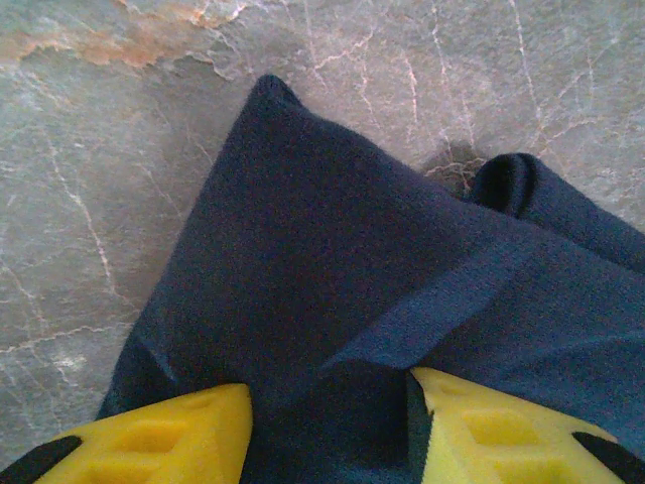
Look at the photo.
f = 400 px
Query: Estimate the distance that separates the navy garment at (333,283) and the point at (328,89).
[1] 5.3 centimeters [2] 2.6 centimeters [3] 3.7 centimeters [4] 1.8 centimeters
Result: 3
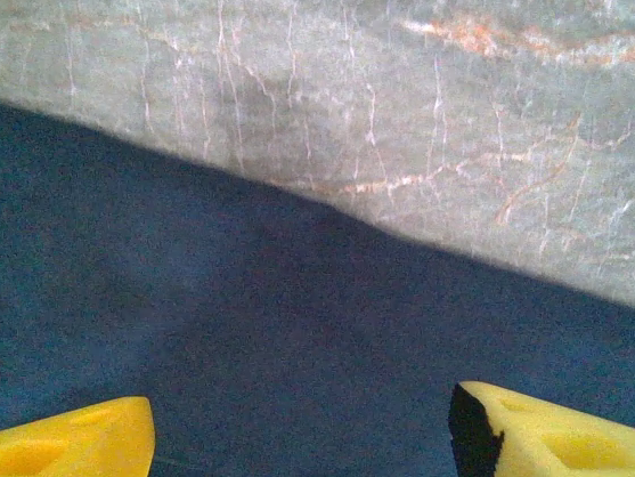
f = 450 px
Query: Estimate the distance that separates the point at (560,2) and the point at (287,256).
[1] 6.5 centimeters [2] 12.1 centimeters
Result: 2
